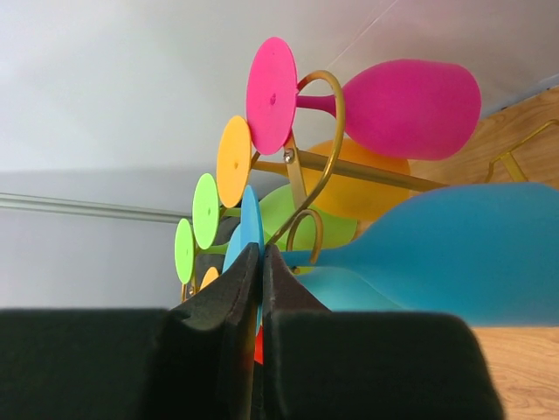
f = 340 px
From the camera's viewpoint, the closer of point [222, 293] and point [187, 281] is point [222, 293].
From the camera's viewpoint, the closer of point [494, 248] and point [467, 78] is point [494, 248].
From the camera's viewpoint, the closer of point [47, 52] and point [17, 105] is point [47, 52].
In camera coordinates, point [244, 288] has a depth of 3.7 inches.
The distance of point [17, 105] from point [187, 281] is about 12.6 inches.
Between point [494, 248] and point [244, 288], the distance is 5.2 inches.
